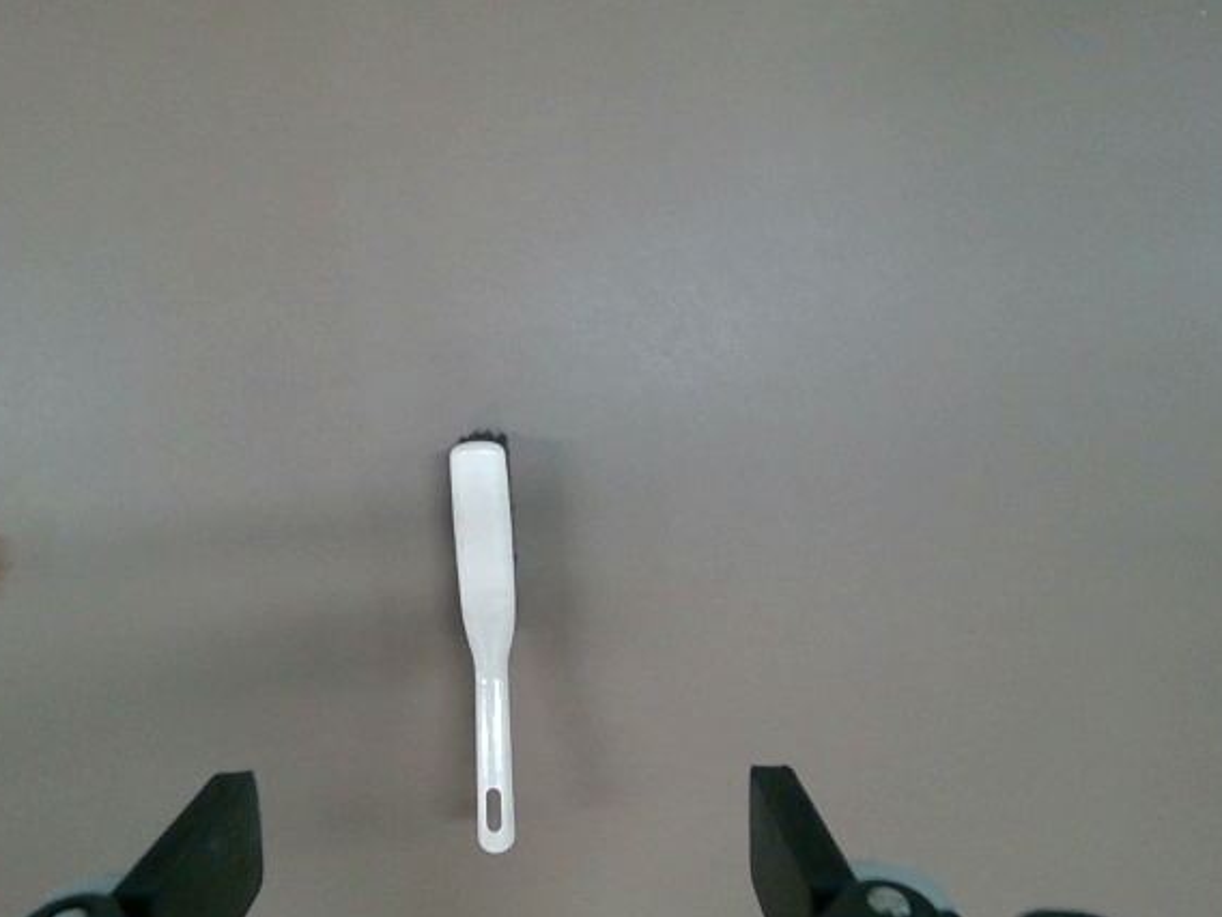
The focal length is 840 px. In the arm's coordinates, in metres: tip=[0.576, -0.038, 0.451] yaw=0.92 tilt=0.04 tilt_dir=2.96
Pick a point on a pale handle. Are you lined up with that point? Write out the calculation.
Pale handle: pixel (491, 689)
Spot straight below the gripper: (550, 509)
Gap right in the picture ≈ -0.041 m
Gap up in the picture ≈ -0.115 m
Picture right, in the arm's axes = (cos(yaw), sin(yaw)) = (cos(0.92), sin(0.92)) = (0.606, 0.796)
Picture up, in the arm's axes = (-sin(yaw), cos(yaw)) = (-0.796, 0.606)
Move = gap right × picture right + gap up × picture up = -0.041 × (0.606, 0.796) + (-0.115) × (-0.796, 0.606) = (0.067, -0.102) m
New position = tip + move = (0.576, -0.038) + (0.067, -0.102) = (0.643, -0.140) m
Distance to move = √(0.067² + (-0.102)²) = 0.122 m
Lined up (within 0.02 m)? 0.122 ≥ 0.02, so no
